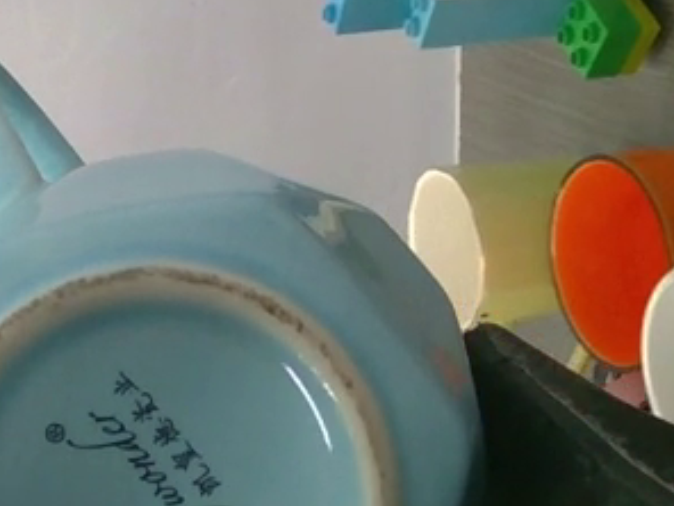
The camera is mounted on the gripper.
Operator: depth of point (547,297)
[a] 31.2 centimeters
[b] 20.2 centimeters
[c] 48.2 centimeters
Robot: c
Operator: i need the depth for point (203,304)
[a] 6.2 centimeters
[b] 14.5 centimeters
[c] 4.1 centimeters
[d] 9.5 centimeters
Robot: d
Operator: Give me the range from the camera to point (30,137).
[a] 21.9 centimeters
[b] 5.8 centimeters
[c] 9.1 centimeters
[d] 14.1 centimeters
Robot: d
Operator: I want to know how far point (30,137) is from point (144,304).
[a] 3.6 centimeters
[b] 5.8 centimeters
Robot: b
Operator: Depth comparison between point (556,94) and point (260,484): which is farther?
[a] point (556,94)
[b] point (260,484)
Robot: a
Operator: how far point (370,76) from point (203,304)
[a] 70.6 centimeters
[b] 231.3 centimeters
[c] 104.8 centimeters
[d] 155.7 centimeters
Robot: a
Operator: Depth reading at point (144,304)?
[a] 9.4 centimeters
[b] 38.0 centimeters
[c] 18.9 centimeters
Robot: a
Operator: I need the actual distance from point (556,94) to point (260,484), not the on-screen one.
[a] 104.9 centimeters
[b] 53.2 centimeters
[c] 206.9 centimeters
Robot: b
